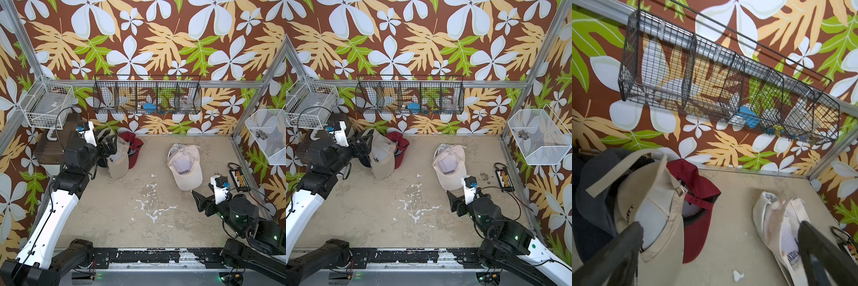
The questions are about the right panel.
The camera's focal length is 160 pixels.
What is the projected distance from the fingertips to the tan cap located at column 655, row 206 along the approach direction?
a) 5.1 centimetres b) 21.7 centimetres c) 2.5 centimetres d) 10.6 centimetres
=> b
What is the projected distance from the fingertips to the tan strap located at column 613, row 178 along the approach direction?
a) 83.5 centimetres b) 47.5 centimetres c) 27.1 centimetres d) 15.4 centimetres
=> d
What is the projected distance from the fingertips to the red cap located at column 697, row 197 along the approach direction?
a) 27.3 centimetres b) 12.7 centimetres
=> a
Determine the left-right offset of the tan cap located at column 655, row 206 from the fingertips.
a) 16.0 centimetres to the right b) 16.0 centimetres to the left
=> b
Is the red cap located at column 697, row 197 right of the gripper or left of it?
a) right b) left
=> b
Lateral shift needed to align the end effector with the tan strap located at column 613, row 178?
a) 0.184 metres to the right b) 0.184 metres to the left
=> b
